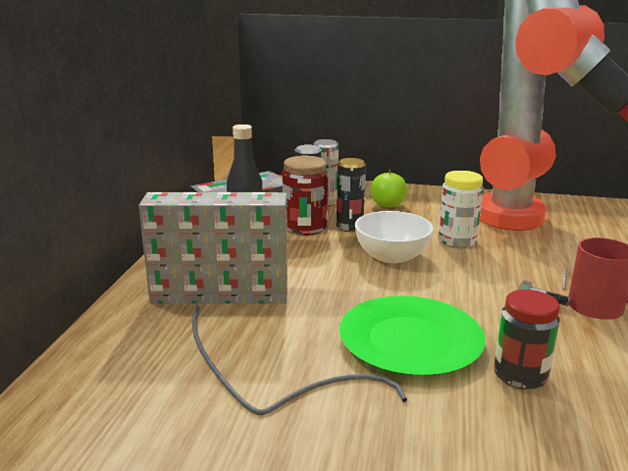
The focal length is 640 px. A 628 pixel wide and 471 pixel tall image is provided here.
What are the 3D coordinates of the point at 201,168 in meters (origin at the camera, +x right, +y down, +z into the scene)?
(-0.263, -0.157, 1.497)

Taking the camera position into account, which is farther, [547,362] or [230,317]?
[230,317]

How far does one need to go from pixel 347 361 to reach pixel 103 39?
635mm

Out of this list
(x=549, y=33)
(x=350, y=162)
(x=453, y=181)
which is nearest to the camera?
(x=549, y=33)

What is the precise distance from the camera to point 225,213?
914 mm

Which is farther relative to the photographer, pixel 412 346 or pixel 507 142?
pixel 507 142

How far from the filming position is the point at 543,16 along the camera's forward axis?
1.01m

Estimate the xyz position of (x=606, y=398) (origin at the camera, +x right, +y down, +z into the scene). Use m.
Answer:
(0.354, 0.197, 0.773)

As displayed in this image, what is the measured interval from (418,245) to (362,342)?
26.2 centimetres

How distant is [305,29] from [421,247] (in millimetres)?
731

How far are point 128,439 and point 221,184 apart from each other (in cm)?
66.3

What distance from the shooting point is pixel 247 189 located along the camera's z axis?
1052mm

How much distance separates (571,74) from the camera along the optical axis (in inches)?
40.90

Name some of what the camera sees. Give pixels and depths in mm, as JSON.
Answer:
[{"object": "jar", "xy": [460, 209], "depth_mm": 1126}, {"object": "bowl", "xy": [393, 231], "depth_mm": 1171}, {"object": "can", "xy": [350, 192], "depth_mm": 1192}]

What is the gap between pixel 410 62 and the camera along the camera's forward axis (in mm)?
1531

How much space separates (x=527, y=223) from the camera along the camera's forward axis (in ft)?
4.04

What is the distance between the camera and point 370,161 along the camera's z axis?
1649mm

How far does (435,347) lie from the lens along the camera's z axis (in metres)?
0.86
